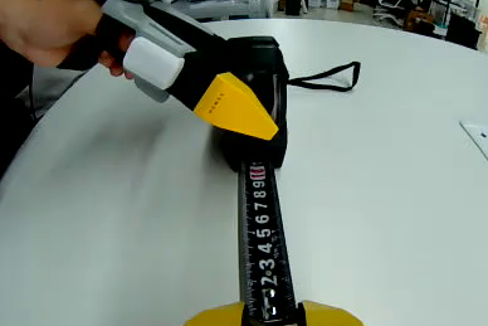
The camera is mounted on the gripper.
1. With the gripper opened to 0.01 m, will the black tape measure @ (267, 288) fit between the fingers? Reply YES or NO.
NO
